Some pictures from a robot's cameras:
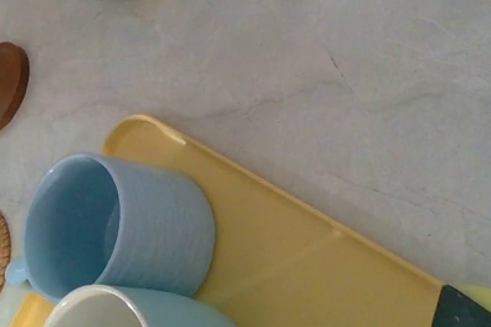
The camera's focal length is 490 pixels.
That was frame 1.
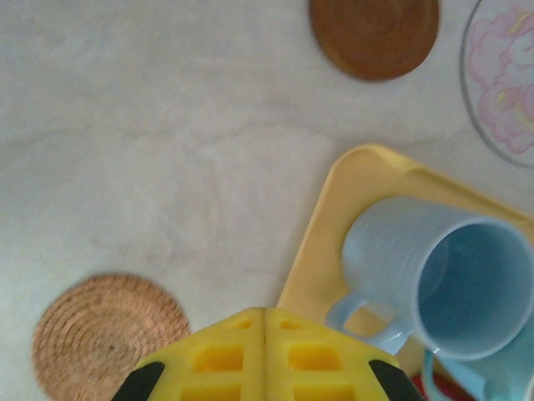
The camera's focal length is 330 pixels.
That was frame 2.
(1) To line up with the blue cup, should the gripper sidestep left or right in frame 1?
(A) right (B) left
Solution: (B) left
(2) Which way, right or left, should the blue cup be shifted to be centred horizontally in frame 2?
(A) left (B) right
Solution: (A) left
